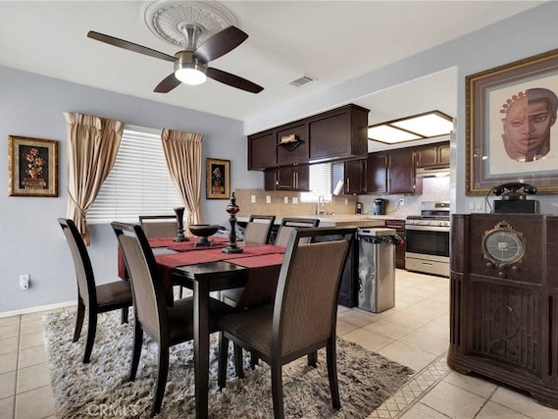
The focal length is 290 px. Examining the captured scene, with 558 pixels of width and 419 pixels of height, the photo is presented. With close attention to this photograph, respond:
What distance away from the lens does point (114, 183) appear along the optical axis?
137 inches

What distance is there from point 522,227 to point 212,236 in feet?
8.38

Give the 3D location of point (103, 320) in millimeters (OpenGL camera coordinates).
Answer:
(-1668, -1050, -2724)

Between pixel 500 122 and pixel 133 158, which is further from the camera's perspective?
pixel 133 158

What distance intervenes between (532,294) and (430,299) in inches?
73.6

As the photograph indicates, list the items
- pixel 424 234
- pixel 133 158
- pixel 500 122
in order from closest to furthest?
pixel 500 122 < pixel 133 158 < pixel 424 234

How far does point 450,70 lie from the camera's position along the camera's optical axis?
7.84ft

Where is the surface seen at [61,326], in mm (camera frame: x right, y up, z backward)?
(-1952, -1044, -2558)

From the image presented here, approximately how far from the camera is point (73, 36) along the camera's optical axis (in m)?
2.28

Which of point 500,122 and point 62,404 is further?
point 500,122

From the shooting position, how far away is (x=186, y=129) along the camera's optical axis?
404cm

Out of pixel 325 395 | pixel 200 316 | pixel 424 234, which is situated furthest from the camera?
pixel 424 234

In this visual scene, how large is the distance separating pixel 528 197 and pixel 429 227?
275cm

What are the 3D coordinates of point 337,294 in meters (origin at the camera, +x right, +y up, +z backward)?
(0.31, -0.45, -1.58)

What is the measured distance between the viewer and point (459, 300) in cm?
202

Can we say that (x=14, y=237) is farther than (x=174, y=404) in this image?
Yes

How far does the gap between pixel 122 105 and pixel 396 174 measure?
4.56 m

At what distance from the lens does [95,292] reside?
1.95 meters

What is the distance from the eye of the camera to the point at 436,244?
4584mm

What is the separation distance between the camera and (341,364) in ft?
6.64

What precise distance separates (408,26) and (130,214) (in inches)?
135

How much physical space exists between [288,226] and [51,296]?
8.85 feet

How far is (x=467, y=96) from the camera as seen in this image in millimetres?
2236
